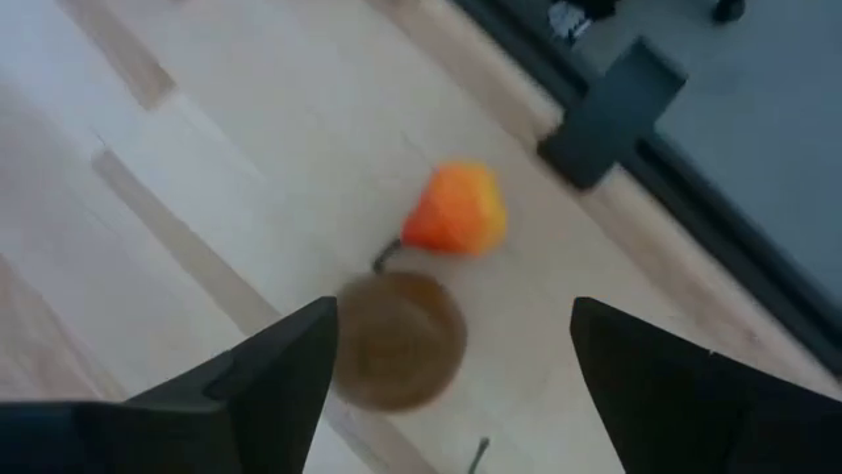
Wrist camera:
- How big a vertical shift, in the gripper frame, aims the gripper at the orange-red fruit, in cm? Reply in plain English.
- Approximately 2.0 cm up.
- Is the black frame rail still farther away than 14 cm along the line the tool tip is pointing?
- Nope.
- Need the left-right offset of the black frame rail wrt the fingertips. (in cm) Reply in plain English.
- Maybe 5.9 cm right.
- Question for the scene: gripper goes 5 cm ahead in its facing direction — is the orange-red fruit still beyond it?
- Nope.
- What's the horizontal offset of the orange-red fruit from the tool tip in this view, in cm? Reply in plain English.
- 0.1 cm left to line up with the orange-red fruit.
